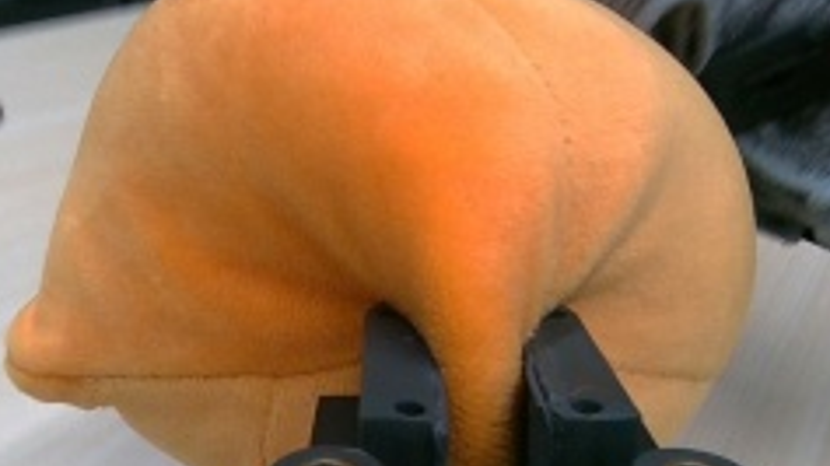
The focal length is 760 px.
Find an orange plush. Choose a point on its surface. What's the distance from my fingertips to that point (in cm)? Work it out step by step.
Where the fingertips would meet: at (464, 369), depth ≈ 11.4 cm
Orange plush: at (390, 131), depth ≈ 8.1 cm
Forward = object depth - fingertip depth = 8.1 - 11.4 = -3.3 cm
Right of the fingertips ≈ -1.1 cm
Down from the fingertips ≈ -2.7 cm
Total distance = sqrt(forward^2 + right^2 + down^2) = sqrt((-3.3)^2 + (-1.1)^2 + (-2.7)^2) = 4.4 cm
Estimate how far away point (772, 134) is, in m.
0.23
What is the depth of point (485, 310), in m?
0.08
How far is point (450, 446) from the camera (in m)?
0.09
